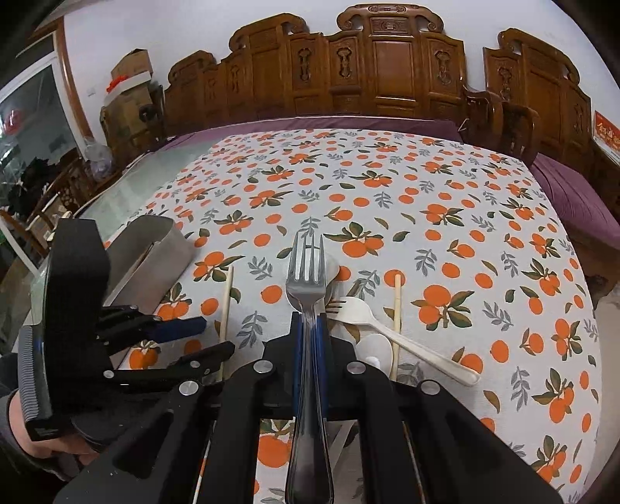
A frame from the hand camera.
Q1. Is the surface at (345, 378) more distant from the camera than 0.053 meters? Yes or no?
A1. Yes.

